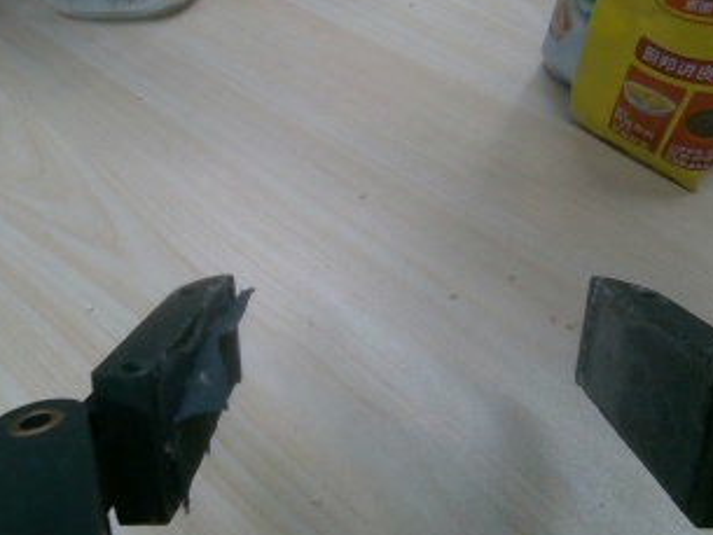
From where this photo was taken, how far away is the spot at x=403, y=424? approx. 13 cm
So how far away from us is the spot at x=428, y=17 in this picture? approx. 22 cm
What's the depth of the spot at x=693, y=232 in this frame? approx. 15 cm
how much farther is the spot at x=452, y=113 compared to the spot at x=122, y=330 approx. 4 cm
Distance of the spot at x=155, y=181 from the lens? approx. 18 cm
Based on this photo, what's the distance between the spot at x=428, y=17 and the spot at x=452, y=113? approx. 6 cm
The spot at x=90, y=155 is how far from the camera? approx. 18 cm
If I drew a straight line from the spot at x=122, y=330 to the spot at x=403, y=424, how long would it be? approx. 8 cm
